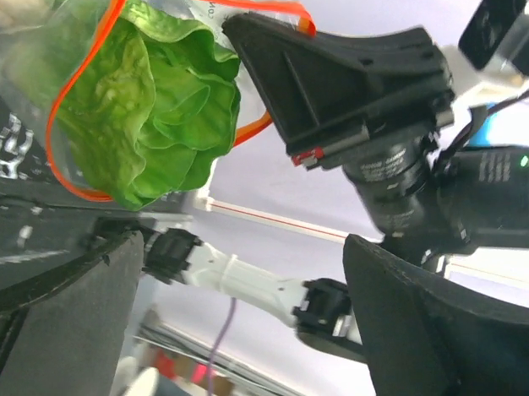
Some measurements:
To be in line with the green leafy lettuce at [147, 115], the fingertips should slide 1.8 in to the left.
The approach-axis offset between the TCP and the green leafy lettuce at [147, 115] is 2.5 in.
